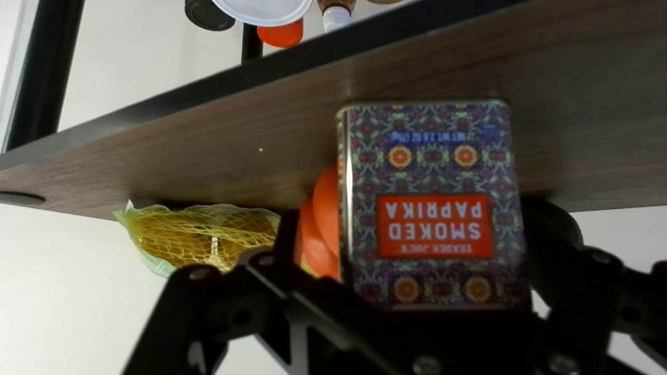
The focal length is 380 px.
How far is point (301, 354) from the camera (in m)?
0.098
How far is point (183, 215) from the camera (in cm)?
28.2
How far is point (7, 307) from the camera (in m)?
0.941
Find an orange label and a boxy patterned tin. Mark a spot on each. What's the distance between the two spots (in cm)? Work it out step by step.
Orange label: pixel (431, 225), depth: about 12.6 cm
Boxy patterned tin: pixel (434, 246), depth: about 12.4 cm
Offset across the image: about 0.7 cm
Depth offset = 12.6 - 12.4 = 0.2 cm
Distance = sqrt(offset across the image^2 + depth offset^2) = sqrt(0.7^2 + 0.2^2) = 0.7 cm
